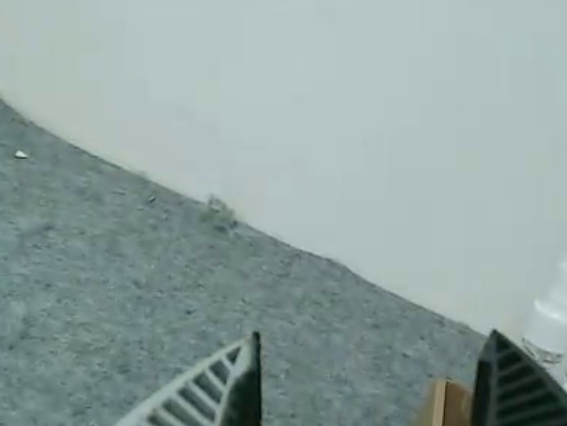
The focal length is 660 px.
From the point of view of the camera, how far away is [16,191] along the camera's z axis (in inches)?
21.65

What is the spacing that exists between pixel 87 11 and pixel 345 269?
1.042 ft

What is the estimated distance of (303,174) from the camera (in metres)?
0.581

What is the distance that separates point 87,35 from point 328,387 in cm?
37.7

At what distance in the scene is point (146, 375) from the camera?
1.373 ft

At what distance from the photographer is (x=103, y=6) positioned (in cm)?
59.2

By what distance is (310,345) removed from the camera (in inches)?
19.18

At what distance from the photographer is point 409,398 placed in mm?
469

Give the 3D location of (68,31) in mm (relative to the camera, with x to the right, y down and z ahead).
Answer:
(-190, -160, 616)

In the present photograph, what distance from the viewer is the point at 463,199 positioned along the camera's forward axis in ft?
1.745

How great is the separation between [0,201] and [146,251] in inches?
4.59

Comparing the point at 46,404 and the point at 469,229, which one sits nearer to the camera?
the point at 46,404

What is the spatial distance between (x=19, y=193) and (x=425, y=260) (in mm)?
338

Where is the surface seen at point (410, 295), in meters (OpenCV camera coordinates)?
(0.114, 0.074, 0.584)

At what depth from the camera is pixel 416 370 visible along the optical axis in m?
0.499

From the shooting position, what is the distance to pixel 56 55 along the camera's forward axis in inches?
24.87

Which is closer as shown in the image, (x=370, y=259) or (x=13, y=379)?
(x=13, y=379)

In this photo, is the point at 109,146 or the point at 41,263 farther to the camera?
the point at 109,146

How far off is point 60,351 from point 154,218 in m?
0.175

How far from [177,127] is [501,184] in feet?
0.954

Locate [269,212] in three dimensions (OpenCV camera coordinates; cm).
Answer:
(-1.3, -0.1, 60.8)
